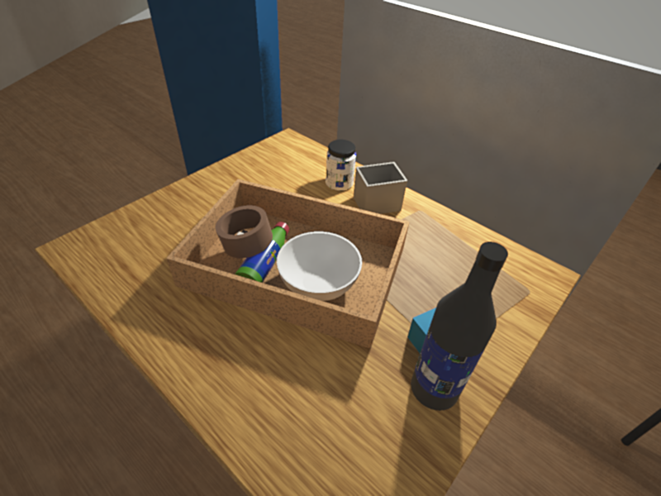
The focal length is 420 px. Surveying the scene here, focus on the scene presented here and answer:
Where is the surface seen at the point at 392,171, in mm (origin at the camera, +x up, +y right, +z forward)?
(179, 144, 988)

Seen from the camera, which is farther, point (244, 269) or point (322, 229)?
point (322, 229)

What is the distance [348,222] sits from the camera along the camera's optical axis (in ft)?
2.887

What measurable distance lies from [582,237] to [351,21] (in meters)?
0.854

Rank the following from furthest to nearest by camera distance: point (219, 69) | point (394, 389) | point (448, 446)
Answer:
point (219, 69), point (394, 389), point (448, 446)

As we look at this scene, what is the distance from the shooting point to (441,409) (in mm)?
635

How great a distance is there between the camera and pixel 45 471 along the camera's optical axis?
4.350 feet

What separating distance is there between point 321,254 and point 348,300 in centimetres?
11.2

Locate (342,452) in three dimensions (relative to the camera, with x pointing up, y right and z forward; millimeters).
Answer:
(-285, 17, 587)

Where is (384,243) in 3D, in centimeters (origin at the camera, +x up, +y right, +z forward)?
(1.0, 11.4, 88.4)

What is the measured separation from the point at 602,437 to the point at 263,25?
1.877 metres

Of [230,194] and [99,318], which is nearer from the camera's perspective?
[99,318]

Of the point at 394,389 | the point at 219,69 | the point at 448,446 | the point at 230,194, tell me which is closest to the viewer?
the point at 448,446

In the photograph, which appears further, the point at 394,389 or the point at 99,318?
the point at 99,318

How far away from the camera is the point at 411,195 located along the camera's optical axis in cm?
102.6

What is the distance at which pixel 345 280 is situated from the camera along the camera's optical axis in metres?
0.794

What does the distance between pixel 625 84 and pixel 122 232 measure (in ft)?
3.522

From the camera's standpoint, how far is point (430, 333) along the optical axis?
55.7 cm

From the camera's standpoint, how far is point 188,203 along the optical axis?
96.8 cm

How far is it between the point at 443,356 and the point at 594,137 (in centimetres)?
69.6

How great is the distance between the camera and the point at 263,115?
1.705 metres

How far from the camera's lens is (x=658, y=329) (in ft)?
5.989

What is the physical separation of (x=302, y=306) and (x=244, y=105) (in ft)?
4.288
